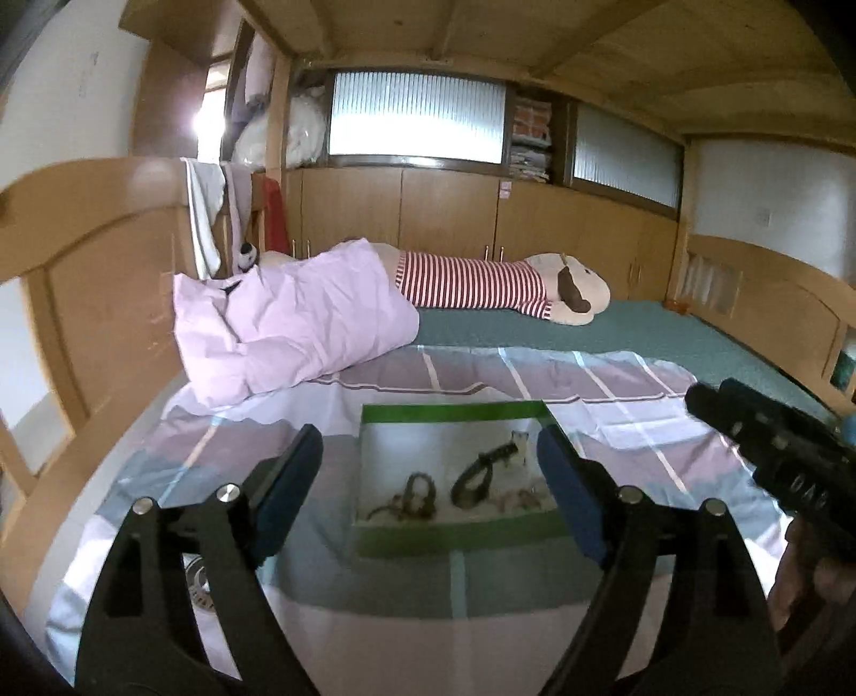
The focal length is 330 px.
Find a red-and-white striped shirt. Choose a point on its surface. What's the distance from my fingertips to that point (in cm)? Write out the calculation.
Where the fingertips would meet: at (427, 426), depth: about 13.1 cm
Red-and-white striped shirt: at (426, 279), depth: about 105.9 cm
Ahead = object depth - fingertip depth = 105.9 - 13.1 = 92.8 cm
Right of the fingertips: about -0.4 cm
Down from the fingertips: about -23.2 cm
Straight-line distance = sqrt(ahead^2 + right^2 + down^2) = sqrt(92.8^2 + (-0.4)^2 + (-23.2)^2) = 95.7 cm
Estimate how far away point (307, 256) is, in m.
1.22
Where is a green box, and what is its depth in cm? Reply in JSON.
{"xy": [402, 440], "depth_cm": 47.6}
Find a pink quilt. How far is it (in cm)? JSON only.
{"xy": [295, 322], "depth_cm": 61.2}
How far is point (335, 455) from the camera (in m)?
0.45
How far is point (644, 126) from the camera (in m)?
1.04
